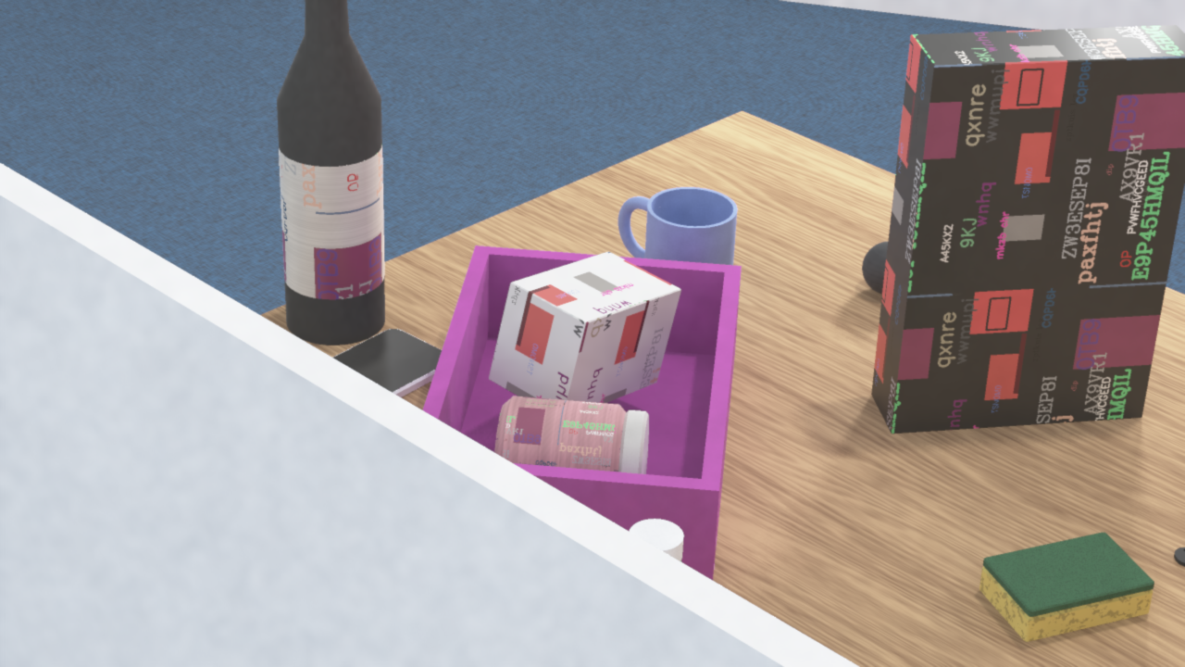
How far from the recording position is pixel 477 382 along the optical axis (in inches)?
65.08

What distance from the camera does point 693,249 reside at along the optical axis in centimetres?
172.0

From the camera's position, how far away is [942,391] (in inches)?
63.08

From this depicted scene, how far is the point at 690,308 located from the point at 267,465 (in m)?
0.693

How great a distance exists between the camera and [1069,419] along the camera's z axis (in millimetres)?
1633

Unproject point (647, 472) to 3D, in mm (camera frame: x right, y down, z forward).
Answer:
(38, 97, 1556)

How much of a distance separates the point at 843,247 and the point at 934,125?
37.5 centimetres

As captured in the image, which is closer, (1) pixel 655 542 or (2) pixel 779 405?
(1) pixel 655 542

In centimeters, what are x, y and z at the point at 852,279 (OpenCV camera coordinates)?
(21.0, -4.4, 181.4)

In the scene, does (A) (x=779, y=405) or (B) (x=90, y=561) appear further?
(A) (x=779, y=405)

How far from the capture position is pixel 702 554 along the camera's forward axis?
1437 mm

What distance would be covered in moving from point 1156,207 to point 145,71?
2909 mm

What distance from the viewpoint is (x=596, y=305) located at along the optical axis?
1.526 meters

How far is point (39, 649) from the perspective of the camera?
1.278 meters

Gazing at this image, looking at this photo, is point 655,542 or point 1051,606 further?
point 1051,606

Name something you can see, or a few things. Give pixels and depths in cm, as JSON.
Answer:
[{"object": "box", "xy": [1030, 226], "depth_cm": 154.4}]

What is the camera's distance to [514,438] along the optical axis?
146.2 centimetres

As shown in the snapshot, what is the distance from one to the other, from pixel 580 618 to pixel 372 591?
0.459 ft
